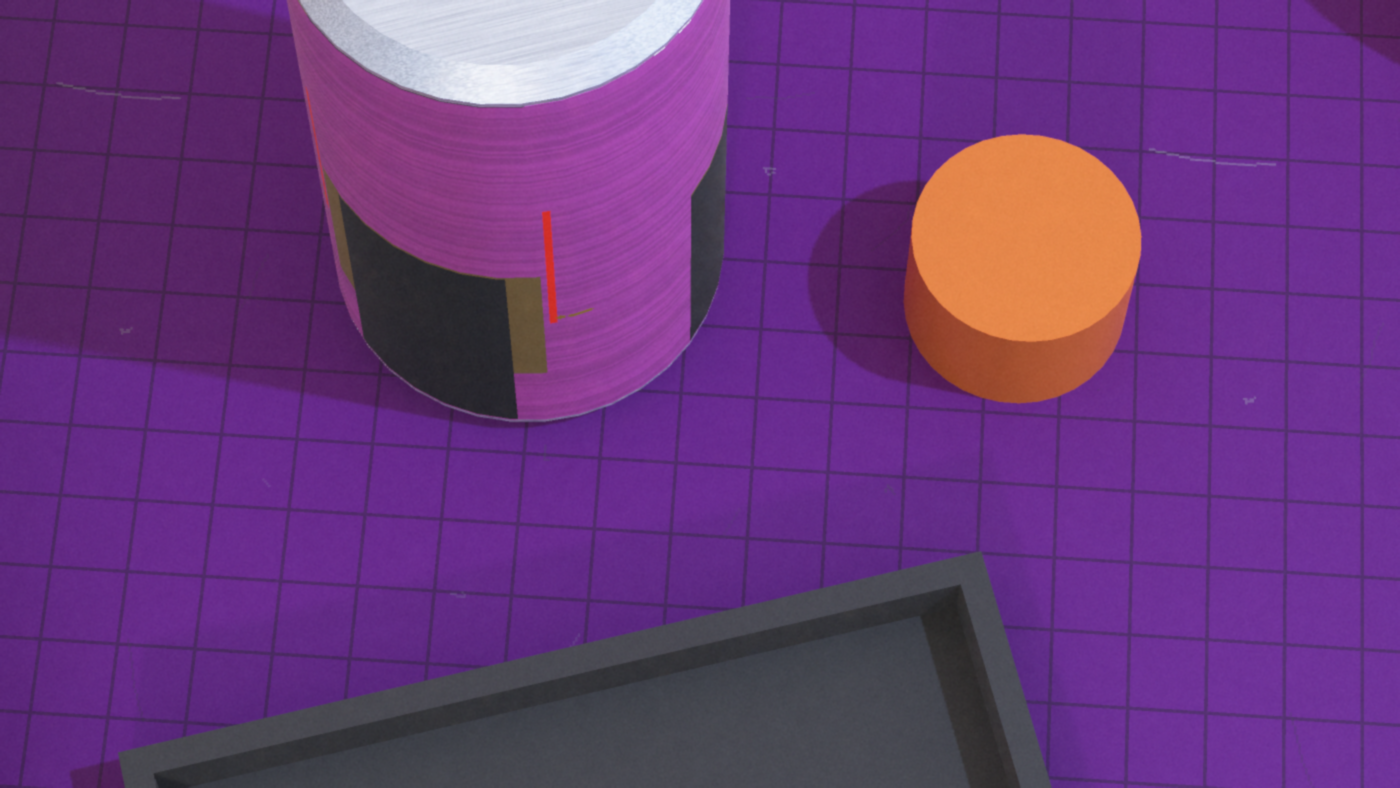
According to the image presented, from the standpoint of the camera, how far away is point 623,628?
0.652 m

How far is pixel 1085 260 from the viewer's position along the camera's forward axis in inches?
25.62

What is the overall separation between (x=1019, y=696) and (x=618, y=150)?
0.385 ft

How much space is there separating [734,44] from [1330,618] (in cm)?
14.5

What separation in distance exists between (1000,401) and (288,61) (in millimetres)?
138

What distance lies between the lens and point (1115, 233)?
0.653 meters

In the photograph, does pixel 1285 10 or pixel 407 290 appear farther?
pixel 1285 10

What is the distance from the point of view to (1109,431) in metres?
0.666

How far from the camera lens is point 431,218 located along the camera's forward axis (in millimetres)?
596

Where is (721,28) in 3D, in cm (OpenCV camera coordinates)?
(0.3, -5.4, 58.6)

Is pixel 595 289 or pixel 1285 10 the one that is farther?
pixel 1285 10

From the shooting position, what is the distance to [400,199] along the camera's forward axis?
595mm

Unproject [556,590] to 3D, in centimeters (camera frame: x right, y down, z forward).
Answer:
(-2.4, 3.2, 65.4)

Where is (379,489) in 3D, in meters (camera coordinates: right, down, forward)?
(-0.053, 0.016, 0.661)

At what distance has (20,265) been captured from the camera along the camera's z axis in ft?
2.223

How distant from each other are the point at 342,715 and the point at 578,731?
0.127ft

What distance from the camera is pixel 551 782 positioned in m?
0.638

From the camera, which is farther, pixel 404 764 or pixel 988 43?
pixel 988 43

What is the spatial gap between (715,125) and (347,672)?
11.2 centimetres

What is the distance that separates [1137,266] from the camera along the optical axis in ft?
2.134

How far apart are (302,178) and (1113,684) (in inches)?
6.47
